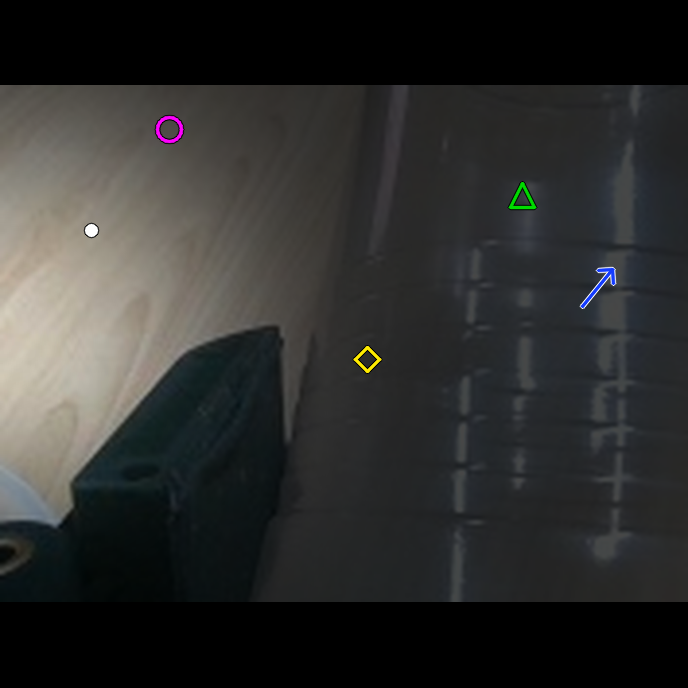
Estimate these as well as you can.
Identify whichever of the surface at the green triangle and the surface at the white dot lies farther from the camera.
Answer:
the surface at the white dot
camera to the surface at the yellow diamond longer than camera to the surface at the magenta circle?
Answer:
no
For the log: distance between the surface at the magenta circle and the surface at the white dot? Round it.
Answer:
Somewhere around 7 centimetres.
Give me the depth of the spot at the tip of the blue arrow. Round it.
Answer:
Depth: 7 centimetres.
